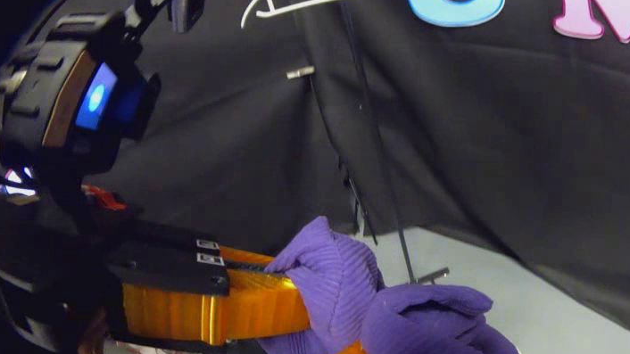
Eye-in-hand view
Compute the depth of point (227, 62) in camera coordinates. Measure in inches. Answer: 36.7 in
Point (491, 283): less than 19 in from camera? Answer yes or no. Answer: No
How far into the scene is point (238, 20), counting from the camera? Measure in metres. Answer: 0.854 m
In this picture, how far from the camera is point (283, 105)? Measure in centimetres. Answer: 105.4 cm
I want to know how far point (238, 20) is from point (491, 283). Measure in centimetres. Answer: 145.2 cm
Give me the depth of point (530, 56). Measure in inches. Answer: 17.4 in
